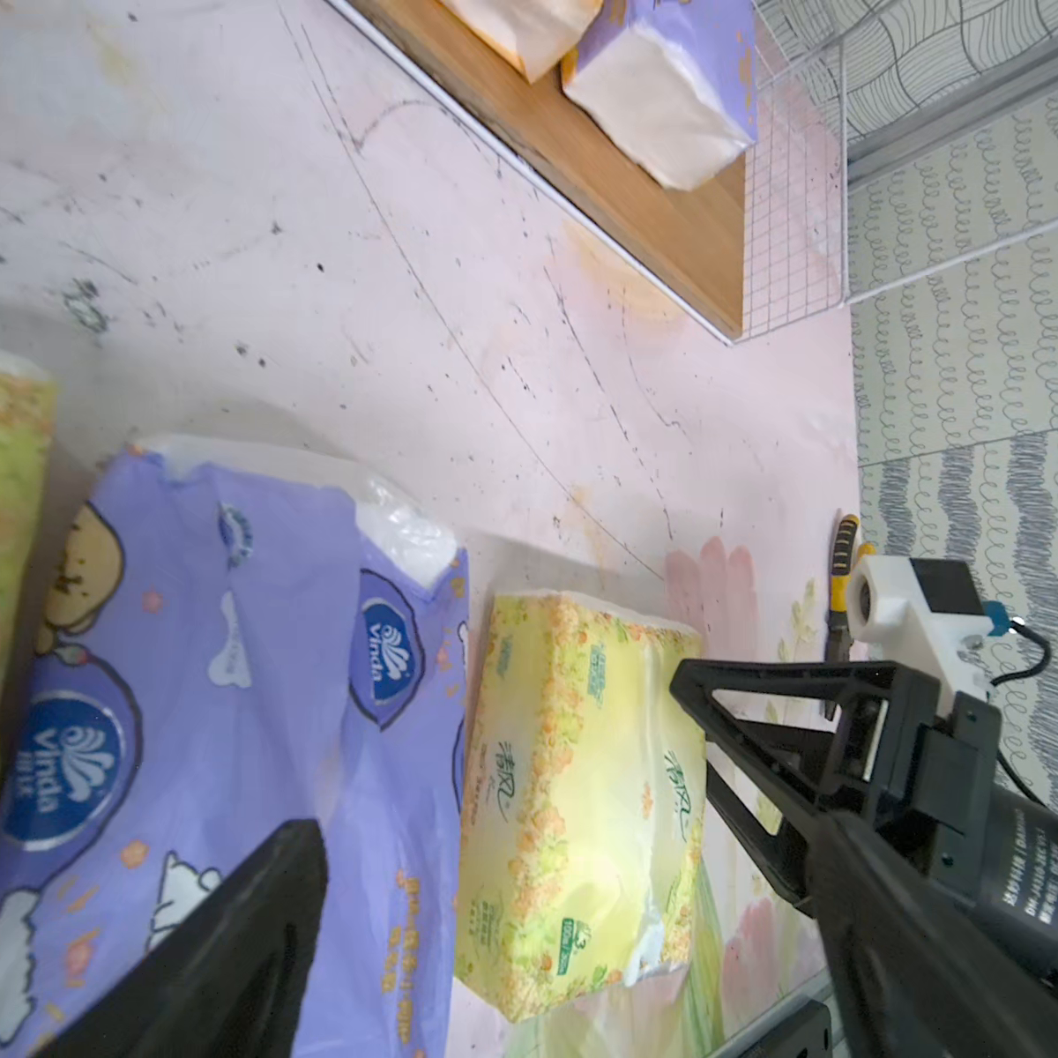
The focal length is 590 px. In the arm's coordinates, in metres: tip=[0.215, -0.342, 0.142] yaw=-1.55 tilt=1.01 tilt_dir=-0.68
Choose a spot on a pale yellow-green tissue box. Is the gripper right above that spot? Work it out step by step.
Pale yellow-green tissue box: at (582, 791)
Spot straight below the gripper: (348, 787)
Error right in the image ~ 0.083 m
Error up in the image ~ -0.011 m
Image right, in the arm's axes = (cos(yaw), sin(yaw)) = (cos(-1.55), sin(-1.55)) = (0.021, -1.000)
Image up, in the arm's axes = (-sin(yaw), cos(yaw)) = (1.000, 0.021)
Move = error right * image right + error up * image up = 0.083 * (0.021, -1.000) + (-0.011) * (1.000, 0.021) = (-0.009, -0.083) m
Target = tip + move = (0.215, -0.342) + (-0.009, -0.083) = (0.206, -0.425) m
Distance to move = sqrt((-0.009)**2 + (-0.083)**2) = 0.083 m
Lined up (within 0.02 m)? 0.083 >= 0.02, so no
